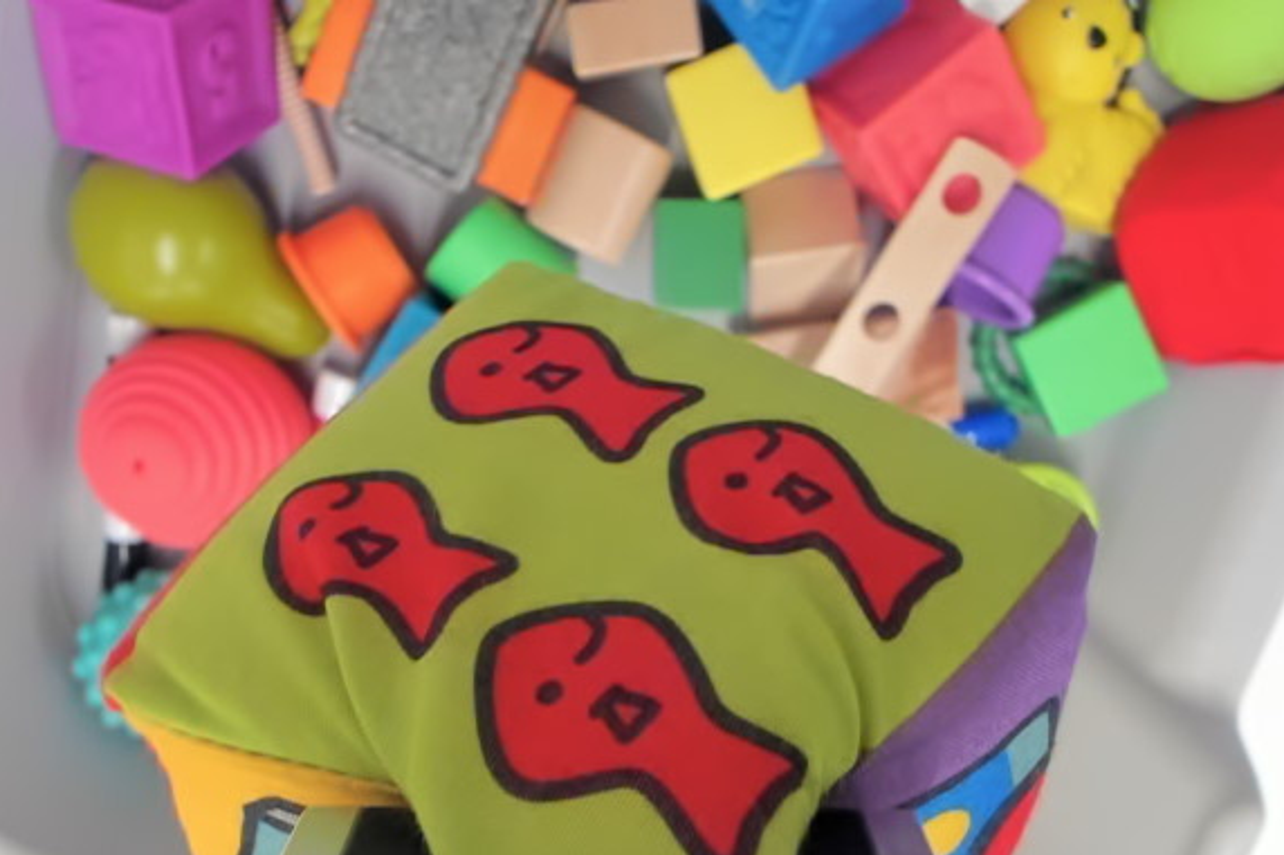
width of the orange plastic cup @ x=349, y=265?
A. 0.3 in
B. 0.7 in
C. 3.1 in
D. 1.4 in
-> D
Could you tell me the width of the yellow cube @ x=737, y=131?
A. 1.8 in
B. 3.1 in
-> A
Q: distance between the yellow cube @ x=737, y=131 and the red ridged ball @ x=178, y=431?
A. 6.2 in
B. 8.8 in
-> B
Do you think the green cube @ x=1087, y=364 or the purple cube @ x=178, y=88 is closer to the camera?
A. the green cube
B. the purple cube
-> B
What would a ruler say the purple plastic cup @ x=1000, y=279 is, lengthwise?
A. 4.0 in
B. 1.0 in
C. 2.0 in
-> C
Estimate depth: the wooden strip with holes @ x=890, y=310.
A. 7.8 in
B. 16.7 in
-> B
